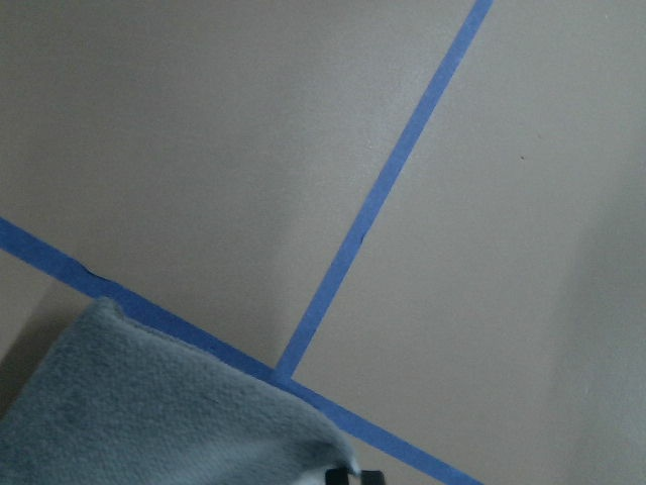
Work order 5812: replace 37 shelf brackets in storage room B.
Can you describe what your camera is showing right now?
A grey-blue fuzzy cloth lies in the lower left on a plain pale surface marked with strips of blue tape.
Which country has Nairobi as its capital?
Kenya
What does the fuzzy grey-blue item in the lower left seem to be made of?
Soft fabric
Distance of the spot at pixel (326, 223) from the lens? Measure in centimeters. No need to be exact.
24cm
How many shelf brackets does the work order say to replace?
The work order says to replace 37 shelf brackets.
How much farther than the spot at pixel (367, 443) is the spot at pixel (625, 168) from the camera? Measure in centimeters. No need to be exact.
8cm
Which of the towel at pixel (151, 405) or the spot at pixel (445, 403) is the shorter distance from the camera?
The towel at pixel (151, 405)
